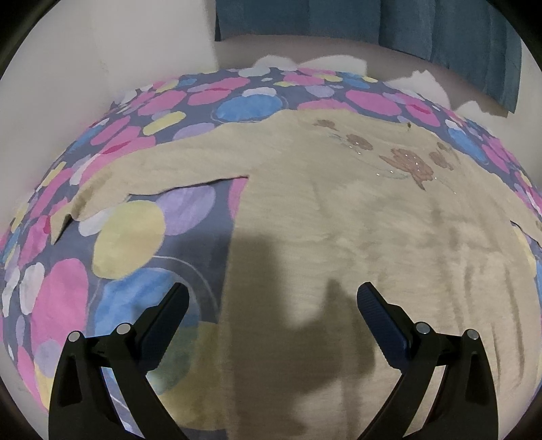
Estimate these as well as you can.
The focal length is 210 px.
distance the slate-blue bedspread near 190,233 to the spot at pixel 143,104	61.8 cm
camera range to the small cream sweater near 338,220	19.0 cm
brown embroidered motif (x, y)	410,162
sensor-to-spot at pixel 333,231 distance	18.2 cm
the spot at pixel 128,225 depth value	20.1 cm
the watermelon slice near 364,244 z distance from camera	can't see any watermelon slice
